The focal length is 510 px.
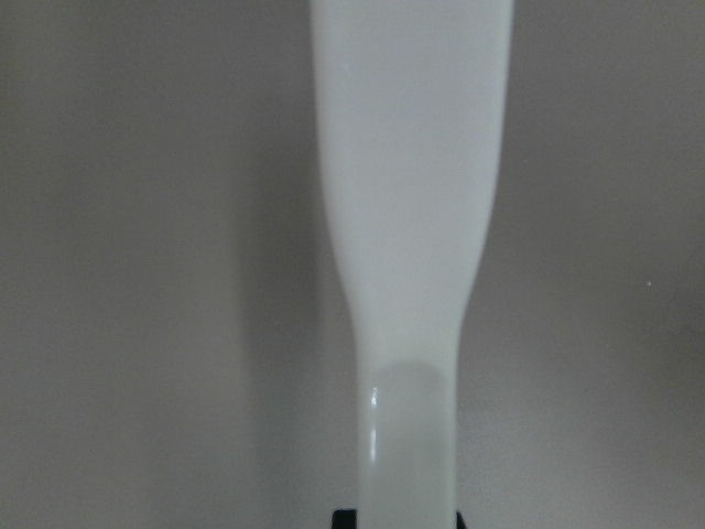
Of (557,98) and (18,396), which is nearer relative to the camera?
(557,98)

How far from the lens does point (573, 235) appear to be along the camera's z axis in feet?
1.136

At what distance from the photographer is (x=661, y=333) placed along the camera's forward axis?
365mm

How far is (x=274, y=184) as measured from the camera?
332 mm

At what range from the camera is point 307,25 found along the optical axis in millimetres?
311

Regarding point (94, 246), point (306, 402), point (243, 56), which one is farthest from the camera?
point (306, 402)

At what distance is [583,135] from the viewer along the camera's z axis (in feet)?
1.084

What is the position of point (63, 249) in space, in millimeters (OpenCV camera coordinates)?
(-192, -9, 337)

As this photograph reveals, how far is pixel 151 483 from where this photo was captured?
38.0cm

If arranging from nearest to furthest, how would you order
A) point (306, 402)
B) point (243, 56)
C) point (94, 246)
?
point (243, 56) → point (94, 246) → point (306, 402)

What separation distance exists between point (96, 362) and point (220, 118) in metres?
0.191

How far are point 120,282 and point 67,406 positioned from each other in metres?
0.103

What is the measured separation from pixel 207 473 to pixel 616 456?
309 millimetres

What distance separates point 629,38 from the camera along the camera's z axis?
12.49 inches

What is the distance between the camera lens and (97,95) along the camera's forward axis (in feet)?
1.034

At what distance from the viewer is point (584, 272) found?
0.353 m

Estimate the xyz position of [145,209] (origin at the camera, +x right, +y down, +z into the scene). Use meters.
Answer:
(-0.136, -0.035, 0.333)

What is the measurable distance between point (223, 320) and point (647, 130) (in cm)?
30.9

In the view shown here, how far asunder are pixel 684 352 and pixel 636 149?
0.154 meters

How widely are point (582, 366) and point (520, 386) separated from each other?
0.047 meters

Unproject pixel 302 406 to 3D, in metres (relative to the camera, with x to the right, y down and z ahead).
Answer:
(-0.037, 0.104, 0.369)

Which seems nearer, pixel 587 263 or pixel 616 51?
pixel 616 51
